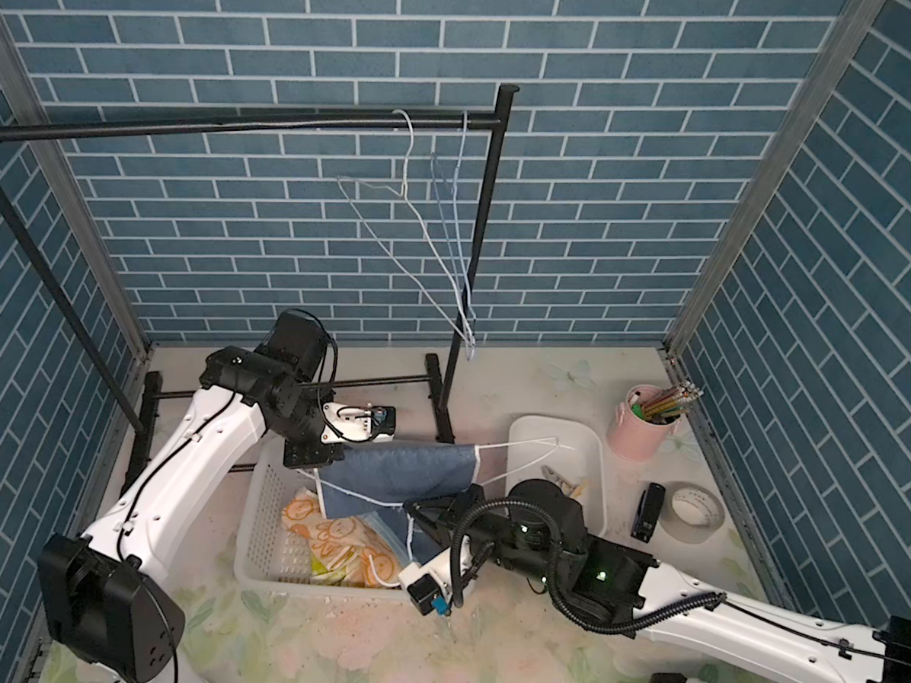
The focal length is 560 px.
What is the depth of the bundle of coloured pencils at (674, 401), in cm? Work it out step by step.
Edges: (644, 412), (703, 390)
True size ~ 10.1 cm
Size in pixels = sqrt((703 - 644)**2 + (412 - 390)**2) = 63 px
Distance from the camera = focal length * true size / size in pixels = 560 * 10.1 / 63 = 89.8 cm
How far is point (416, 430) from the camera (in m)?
1.100
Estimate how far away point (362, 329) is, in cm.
125.6
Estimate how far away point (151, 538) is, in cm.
44.9
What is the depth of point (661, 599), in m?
0.524
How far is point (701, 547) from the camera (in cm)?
95.1
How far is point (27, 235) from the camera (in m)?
0.728
